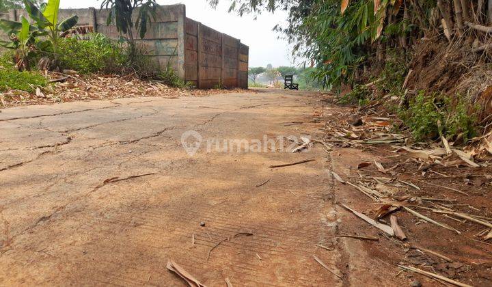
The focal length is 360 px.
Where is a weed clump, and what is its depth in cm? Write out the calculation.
Position in the image: (439, 117)
Edge pixels: (399, 111), (476, 123)
Size in the image = sqrt((476 - 399)^2 + (123 - 111)^2) = 78 px
Real size ≈ 55.0 cm
Depth = focal length * real size / size in the image = 360 * 55.0 / 78 = 253.8 cm
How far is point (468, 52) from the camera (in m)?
2.745
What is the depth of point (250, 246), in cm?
154.6
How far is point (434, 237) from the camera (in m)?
1.587
